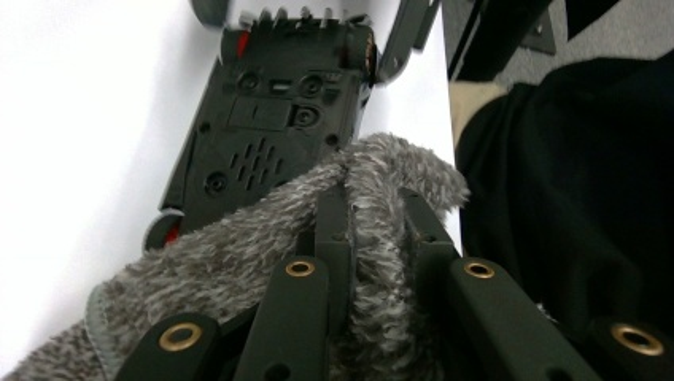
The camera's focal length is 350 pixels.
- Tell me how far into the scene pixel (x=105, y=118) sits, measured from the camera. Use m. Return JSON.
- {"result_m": 0.158}
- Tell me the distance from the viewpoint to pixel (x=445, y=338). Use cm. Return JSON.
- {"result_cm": 7.2}
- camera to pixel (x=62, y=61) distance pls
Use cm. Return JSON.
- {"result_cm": 16.4}
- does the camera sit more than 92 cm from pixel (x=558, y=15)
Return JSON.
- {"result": true}
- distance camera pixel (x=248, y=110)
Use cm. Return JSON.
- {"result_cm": 12.2}
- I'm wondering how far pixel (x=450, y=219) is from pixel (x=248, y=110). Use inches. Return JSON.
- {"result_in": 4.4}
